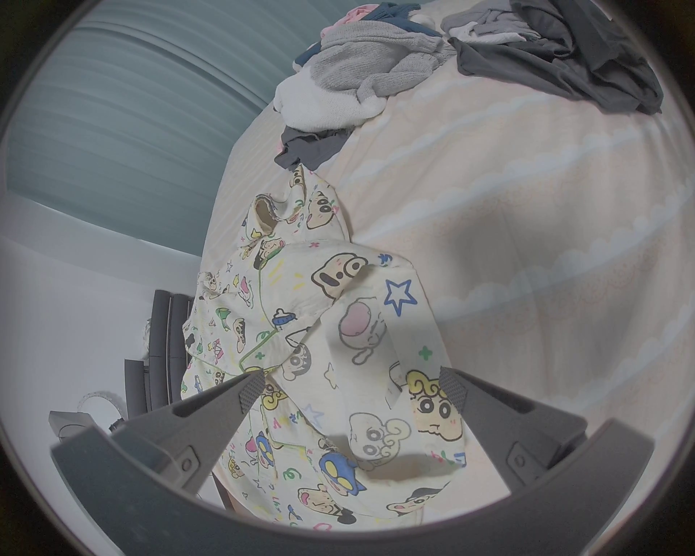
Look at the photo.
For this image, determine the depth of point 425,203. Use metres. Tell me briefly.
I'd estimate 0.13m.
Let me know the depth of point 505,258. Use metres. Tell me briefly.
It's about 0.10m away.
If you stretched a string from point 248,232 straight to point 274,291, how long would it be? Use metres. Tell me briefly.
Estimated: 0.16m.
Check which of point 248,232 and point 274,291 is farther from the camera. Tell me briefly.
point 248,232
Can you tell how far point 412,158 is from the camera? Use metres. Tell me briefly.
Maybe 0.15m.
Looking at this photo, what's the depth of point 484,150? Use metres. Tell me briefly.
It's roughly 0.11m from the lens.
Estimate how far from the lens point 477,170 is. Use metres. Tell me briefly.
It's 0.11m away.
